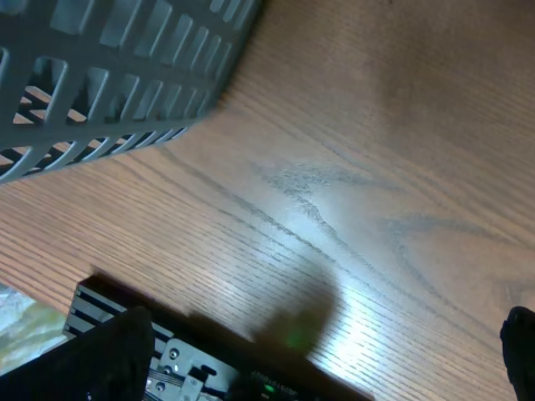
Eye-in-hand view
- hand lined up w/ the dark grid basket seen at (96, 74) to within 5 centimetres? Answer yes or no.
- No.
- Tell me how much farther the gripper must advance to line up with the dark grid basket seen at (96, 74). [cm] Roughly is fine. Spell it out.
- Nine centimetres.
